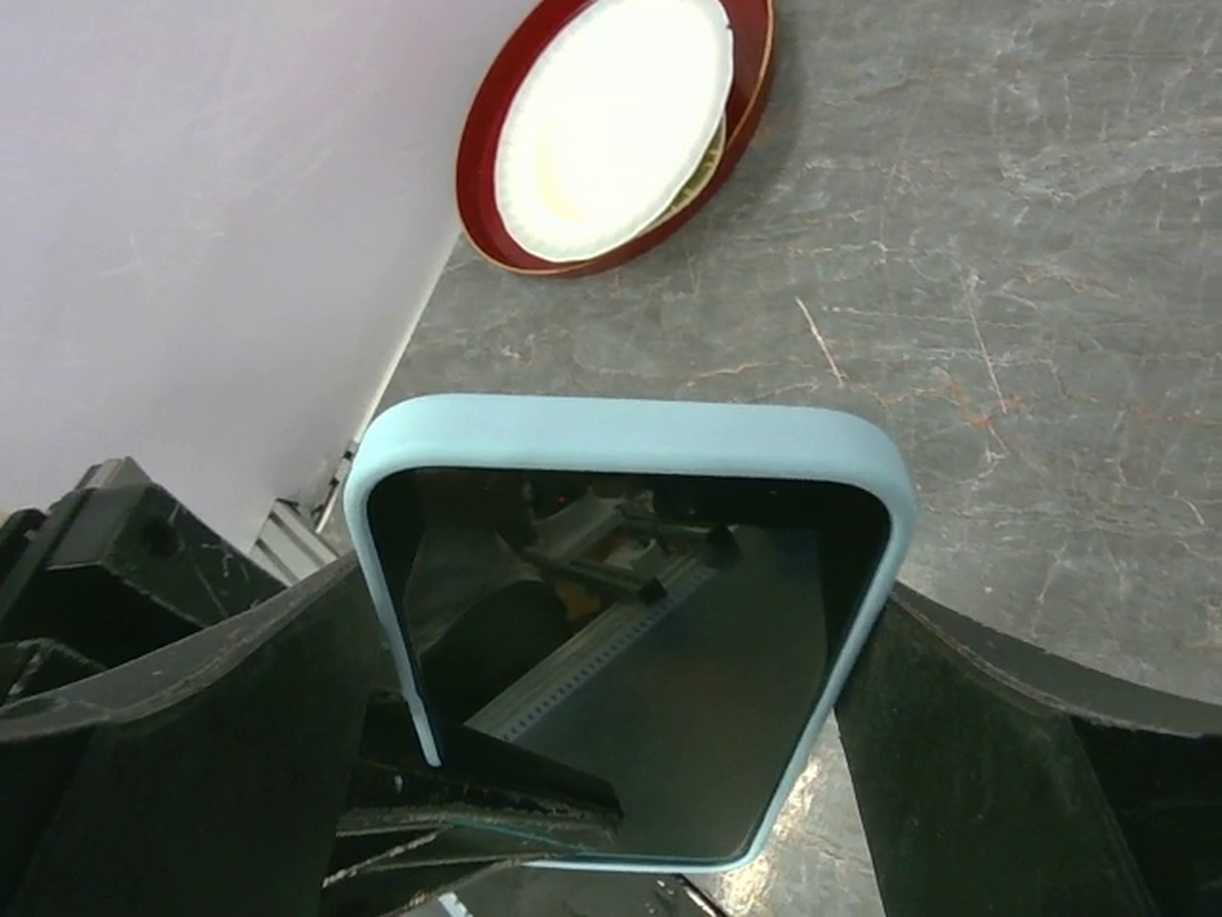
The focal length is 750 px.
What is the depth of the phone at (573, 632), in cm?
12.3
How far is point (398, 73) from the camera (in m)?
0.652
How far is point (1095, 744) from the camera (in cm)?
6.3
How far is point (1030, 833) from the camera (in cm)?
7.3
